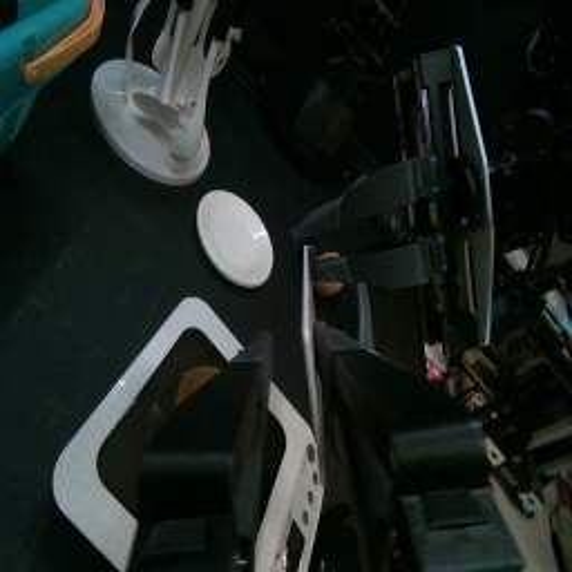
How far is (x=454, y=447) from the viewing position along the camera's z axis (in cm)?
7.2
